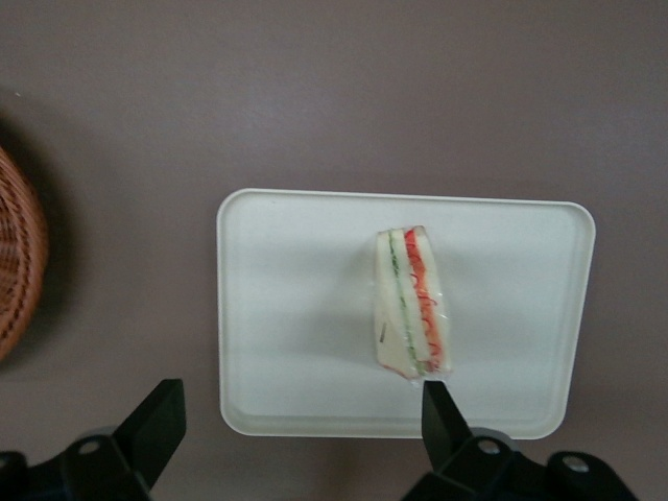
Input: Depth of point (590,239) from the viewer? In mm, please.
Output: approx. 411 millimeters
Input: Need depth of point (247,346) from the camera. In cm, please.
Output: approx. 42.9 centimeters
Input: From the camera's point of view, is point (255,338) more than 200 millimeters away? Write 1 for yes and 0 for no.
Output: 1
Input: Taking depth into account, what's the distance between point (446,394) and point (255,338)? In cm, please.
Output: approx. 32.3 centimeters
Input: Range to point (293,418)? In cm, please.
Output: approx. 44.6 centimeters
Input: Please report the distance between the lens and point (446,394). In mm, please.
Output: approx. 131 millimeters
